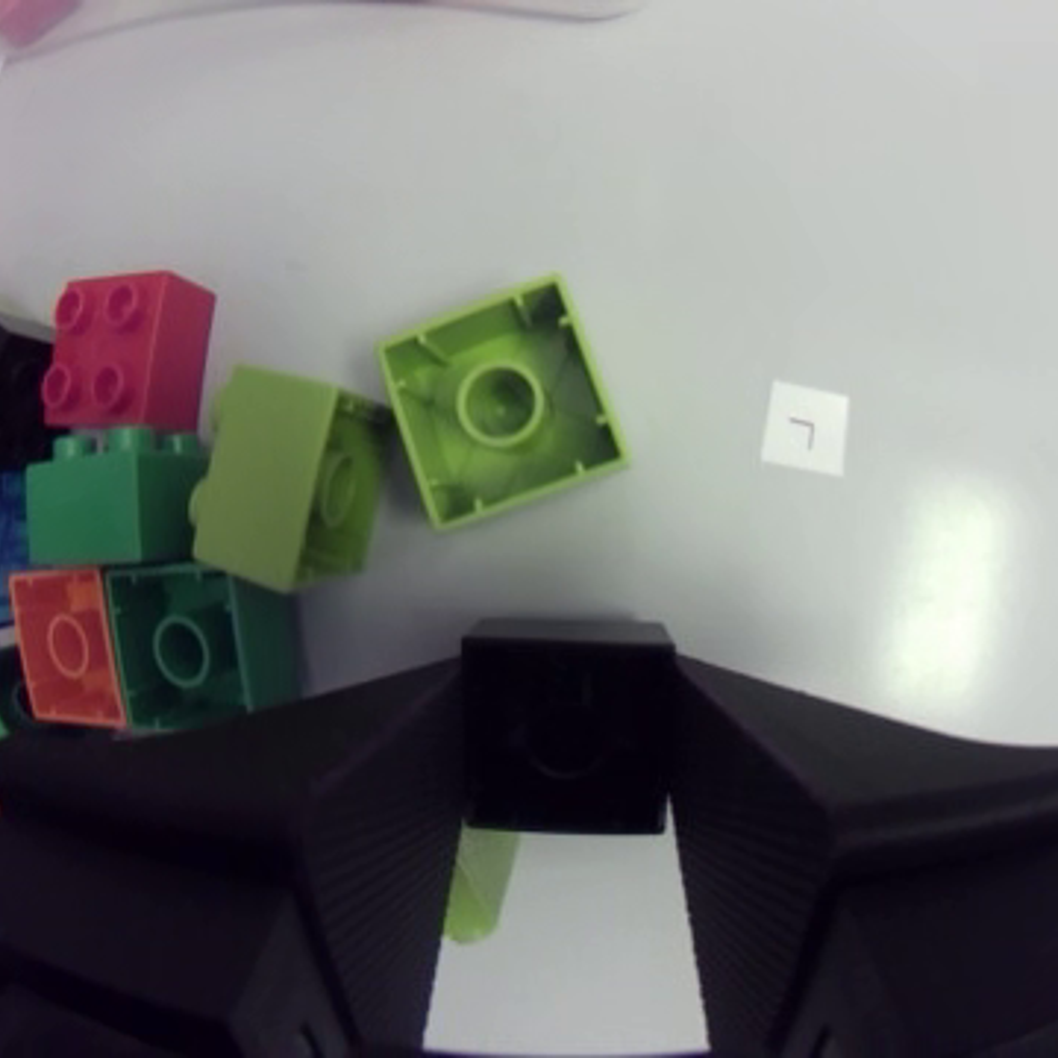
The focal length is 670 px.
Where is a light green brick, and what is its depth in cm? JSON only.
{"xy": [501, 398], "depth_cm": 10.4}
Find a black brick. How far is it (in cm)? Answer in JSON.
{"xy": [568, 721], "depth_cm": 9.8}
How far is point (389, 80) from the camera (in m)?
0.123
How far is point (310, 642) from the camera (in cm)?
12.3
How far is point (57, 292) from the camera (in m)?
0.128
